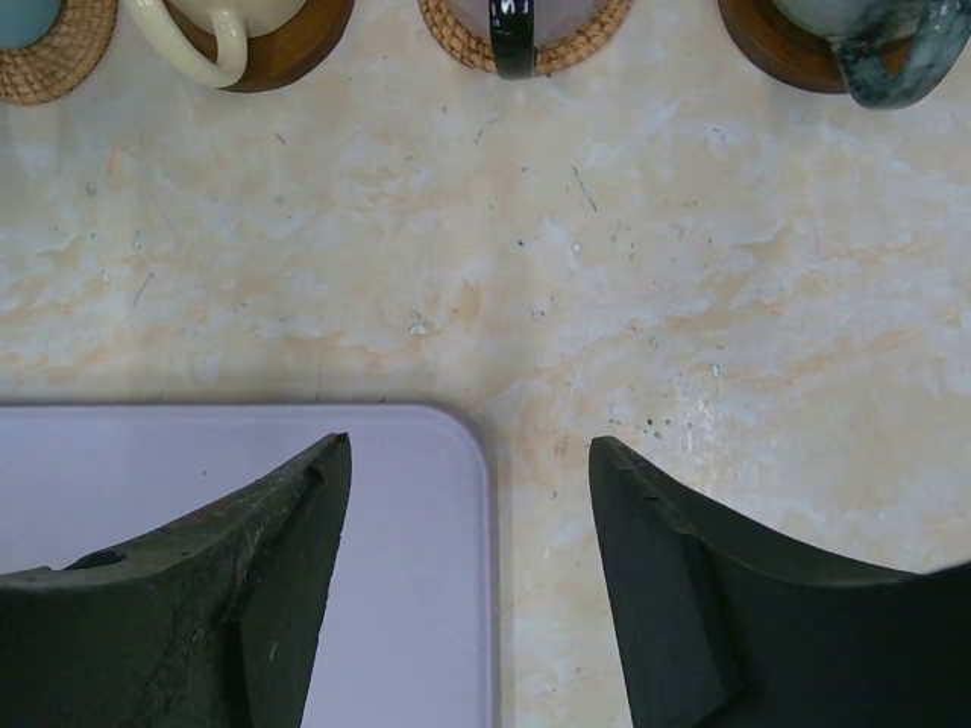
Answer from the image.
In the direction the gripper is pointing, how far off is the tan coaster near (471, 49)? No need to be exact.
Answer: around 9 inches
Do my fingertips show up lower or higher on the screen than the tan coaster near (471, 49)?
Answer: lower
